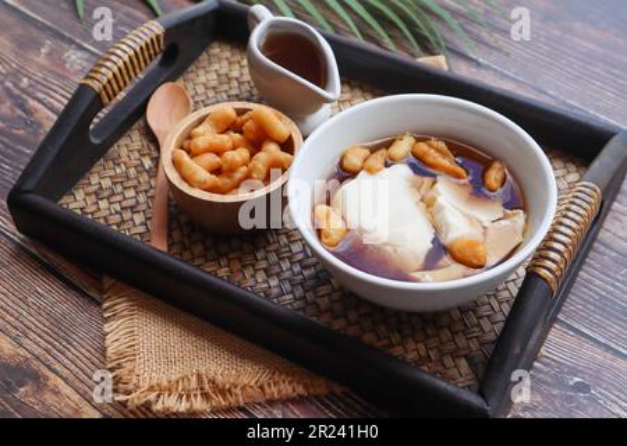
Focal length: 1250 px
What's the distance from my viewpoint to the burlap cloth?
about 639mm
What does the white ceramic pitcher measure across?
about 47mm
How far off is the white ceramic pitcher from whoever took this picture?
about 695mm
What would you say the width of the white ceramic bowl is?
about 137mm
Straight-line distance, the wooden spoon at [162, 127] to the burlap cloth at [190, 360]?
about 159mm
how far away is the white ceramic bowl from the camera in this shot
about 671mm
